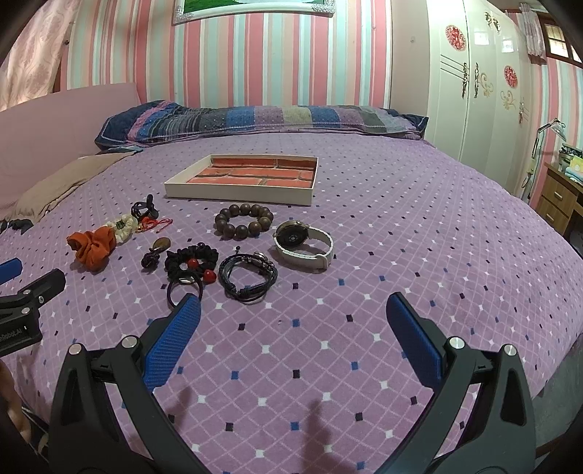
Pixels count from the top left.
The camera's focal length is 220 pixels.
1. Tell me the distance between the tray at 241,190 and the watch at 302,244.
approx. 19 cm
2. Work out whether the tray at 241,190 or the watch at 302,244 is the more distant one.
the tray
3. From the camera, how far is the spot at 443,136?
approx. 125 cm
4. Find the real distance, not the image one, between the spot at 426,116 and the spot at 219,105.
approx. 161 cm
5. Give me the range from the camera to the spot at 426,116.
approx. 118 cm
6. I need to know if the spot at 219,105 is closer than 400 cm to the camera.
yes
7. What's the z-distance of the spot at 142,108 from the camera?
approx. 124 cm
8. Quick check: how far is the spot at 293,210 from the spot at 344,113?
approx. 111 cm
